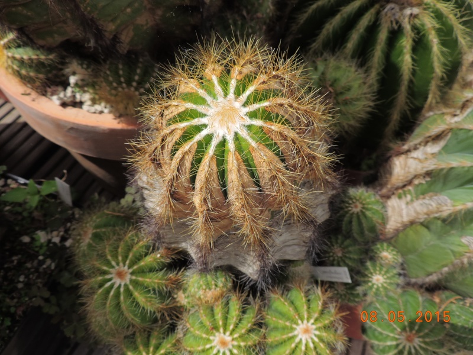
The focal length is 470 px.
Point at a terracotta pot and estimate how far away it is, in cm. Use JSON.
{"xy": [352, 320], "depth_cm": 51.6}
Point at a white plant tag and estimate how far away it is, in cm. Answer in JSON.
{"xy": [332, 274], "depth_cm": 48.7}
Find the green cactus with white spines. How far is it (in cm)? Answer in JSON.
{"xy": [130, 282], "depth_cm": 42.6}
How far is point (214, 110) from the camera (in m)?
0.355
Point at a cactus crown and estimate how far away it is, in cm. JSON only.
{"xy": [234, 139], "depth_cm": 34.8}
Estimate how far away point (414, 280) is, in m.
0.485
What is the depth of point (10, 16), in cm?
40.4
